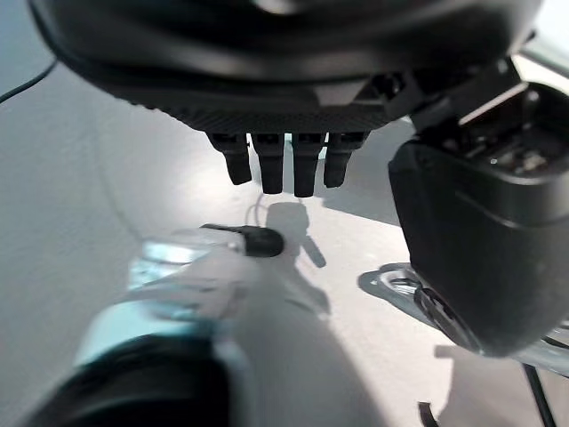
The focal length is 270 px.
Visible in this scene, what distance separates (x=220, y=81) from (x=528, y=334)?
91mm

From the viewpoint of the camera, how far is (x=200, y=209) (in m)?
0.567

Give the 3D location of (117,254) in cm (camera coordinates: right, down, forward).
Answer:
(-36.5, 6.4, 54.9)

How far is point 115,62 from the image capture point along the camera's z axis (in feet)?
0.155

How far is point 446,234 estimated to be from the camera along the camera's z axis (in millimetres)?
68

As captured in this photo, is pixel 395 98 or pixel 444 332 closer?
pixel 395 98

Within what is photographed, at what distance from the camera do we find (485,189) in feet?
0.174

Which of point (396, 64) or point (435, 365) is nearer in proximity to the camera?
point (396, 64)

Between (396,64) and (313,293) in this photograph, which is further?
(313,293)

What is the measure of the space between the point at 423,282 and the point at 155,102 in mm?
92

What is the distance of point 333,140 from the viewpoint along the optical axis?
0.142 m

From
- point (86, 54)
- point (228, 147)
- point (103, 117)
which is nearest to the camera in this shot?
point (86, 54)

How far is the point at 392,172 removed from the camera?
0.080 meters

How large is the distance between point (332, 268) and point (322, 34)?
57.7cm

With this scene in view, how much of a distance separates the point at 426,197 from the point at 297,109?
3.9 centimetres

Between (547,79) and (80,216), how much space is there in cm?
70.2

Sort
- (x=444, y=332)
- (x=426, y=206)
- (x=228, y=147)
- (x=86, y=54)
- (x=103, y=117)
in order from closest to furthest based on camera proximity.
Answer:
(x=86, y=54), (x=426, y=206), (x=444, y=332), (x=228, y=147), (x=103, y=117)

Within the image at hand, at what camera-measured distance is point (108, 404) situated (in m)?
0.116

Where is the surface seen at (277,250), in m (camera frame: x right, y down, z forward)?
(-0.042, 0.059, 0.583)

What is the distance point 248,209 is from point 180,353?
17.57 inches

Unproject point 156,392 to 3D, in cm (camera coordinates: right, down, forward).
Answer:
(-6.4, 7.7, 12.2)

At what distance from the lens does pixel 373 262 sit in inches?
24.40

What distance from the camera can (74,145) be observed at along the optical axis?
54.7cm
